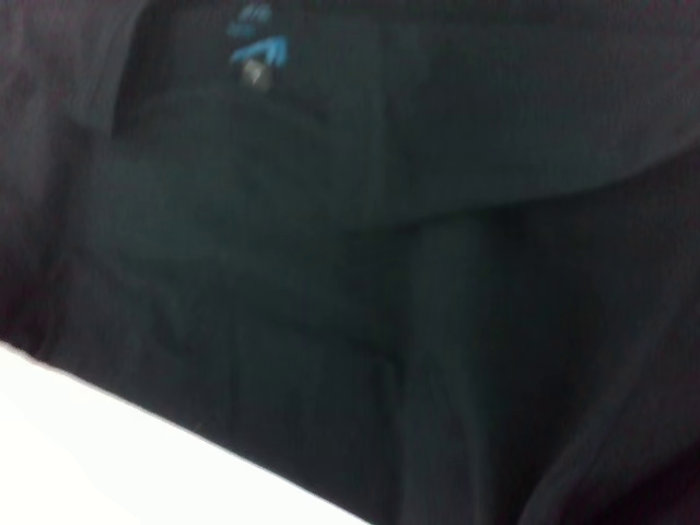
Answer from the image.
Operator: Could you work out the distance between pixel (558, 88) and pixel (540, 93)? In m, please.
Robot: I get 0.007 meters.
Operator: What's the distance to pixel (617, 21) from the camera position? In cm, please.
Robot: Depth: 24.9 centimeters.
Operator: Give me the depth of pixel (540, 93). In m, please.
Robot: Estimated at 0.258 meters.
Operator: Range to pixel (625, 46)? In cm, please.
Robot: 24.6 centimeters.
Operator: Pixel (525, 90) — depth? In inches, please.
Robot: I'd estimate 10.3 inches.
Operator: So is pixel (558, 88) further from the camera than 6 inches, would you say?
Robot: Yep.
